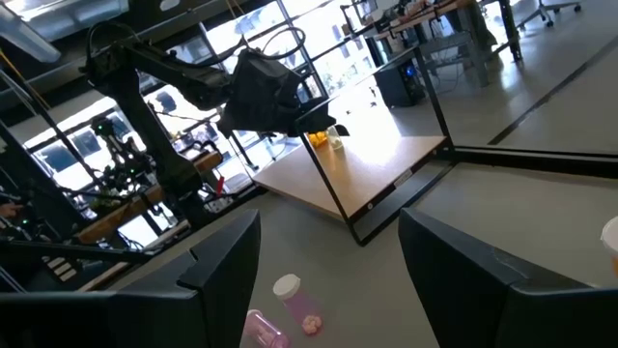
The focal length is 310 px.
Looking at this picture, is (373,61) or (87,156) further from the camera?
(373,61)

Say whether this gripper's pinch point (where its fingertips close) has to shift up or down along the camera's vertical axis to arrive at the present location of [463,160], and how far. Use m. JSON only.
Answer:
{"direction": "up", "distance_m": 0.038}

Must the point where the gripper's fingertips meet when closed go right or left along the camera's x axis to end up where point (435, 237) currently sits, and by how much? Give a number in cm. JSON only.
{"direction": "right", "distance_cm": 2.3}

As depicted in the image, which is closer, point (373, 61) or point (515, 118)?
point (515, 118)

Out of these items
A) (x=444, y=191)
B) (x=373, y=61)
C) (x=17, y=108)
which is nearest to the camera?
(x=444, y=191)

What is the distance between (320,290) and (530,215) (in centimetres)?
24.0

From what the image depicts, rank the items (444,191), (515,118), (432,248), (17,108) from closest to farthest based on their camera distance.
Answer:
(432,248) → (444,191) → (515,118) → (17,108)

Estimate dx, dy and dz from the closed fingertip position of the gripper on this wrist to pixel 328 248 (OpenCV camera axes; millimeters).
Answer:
(16, 85, 329)

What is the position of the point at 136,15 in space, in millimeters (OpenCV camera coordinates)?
(-1612, -1474, 2900)

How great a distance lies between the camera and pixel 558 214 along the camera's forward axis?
0.303 m

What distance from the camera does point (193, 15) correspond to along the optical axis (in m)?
3.057

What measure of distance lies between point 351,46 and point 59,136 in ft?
9.165

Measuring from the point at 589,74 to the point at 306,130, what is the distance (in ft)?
8.352

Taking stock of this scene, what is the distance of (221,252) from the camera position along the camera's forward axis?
72 mm

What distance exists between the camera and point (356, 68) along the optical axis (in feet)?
11.148

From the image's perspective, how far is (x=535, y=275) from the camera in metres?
0.064

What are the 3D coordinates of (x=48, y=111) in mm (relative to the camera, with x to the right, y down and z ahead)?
(-2139, -513, 2549)

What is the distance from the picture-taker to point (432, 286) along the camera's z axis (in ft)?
0.281

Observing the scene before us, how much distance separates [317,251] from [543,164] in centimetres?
30.1

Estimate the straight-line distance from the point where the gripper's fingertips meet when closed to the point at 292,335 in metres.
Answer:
0.269

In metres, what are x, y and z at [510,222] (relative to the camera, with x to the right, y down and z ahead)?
(0.208, 0.050, 0.322)

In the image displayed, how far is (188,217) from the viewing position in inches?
27.74

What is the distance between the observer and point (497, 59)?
3.286 m

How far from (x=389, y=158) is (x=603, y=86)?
89.44 inches

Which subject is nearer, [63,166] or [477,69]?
[63,166]

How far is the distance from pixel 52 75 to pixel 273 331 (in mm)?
3157

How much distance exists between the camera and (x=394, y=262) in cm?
35.2
